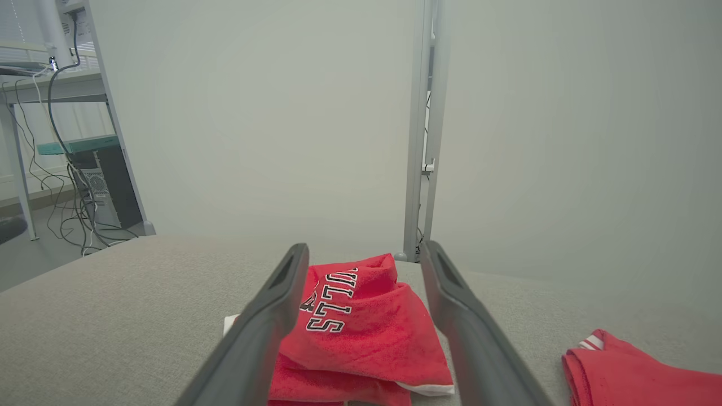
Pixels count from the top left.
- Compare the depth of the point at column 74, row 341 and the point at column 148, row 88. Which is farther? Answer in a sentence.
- That's the point at column 148, row 88.
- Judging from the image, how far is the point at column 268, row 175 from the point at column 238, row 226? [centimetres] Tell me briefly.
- Close to 22.5 cm.
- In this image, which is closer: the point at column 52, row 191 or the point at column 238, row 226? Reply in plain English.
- The point at column 238, row 226, by the look of it.
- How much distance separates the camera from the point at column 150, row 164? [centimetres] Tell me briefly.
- 94.2 cm.
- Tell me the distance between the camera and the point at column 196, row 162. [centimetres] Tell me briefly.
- Approximately 88.7 cm.
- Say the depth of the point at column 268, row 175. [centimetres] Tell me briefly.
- About 83.1 cm from the camera.
